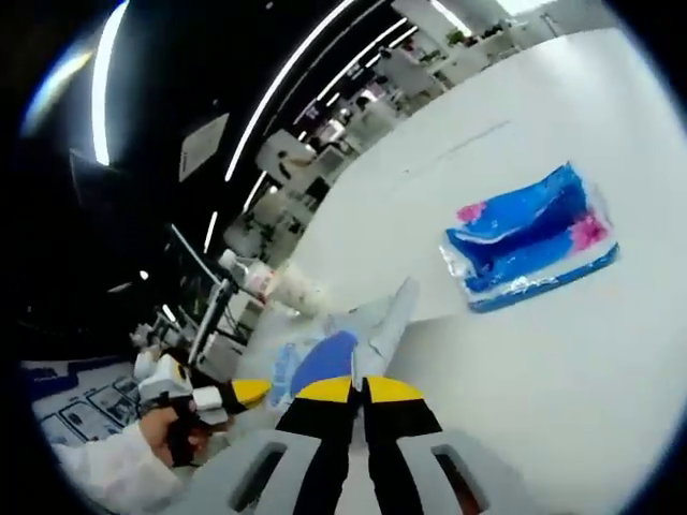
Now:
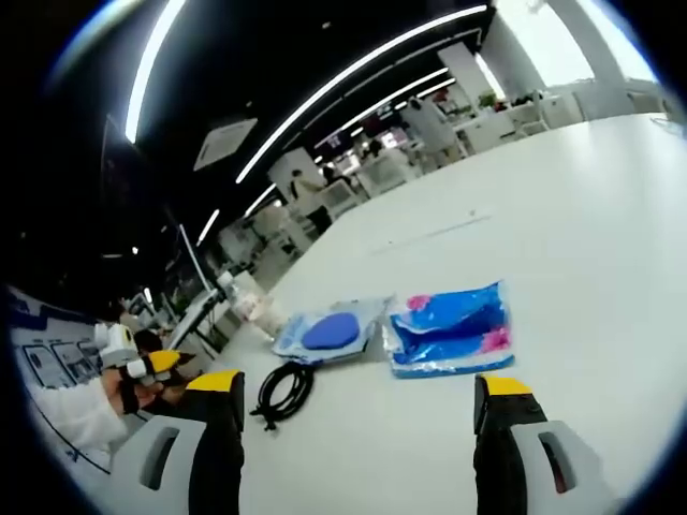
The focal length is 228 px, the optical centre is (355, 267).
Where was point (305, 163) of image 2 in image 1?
[289, 143]
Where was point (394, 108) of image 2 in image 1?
[364, 66]
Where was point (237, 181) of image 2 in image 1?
[227, 179]
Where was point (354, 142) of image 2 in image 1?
[332, 111]
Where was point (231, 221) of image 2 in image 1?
[232, 220]
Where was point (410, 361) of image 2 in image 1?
[490, 284]
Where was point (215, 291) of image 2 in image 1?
[225, 282]
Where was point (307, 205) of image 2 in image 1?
[302, 181]
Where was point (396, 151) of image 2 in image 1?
[379, 103]
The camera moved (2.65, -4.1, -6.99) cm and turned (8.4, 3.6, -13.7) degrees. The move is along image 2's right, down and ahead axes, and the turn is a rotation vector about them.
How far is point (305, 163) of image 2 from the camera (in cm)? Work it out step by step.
Same point in image 1: (289, 143)
Lens distortion: too large to triangulate
Estimated depth ≈ 448.9 cm
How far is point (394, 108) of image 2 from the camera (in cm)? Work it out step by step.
Same point in image 1: (364, 66)
Lens distortion: too large to triangulate
Estimated depth ≈ 266.5 cm
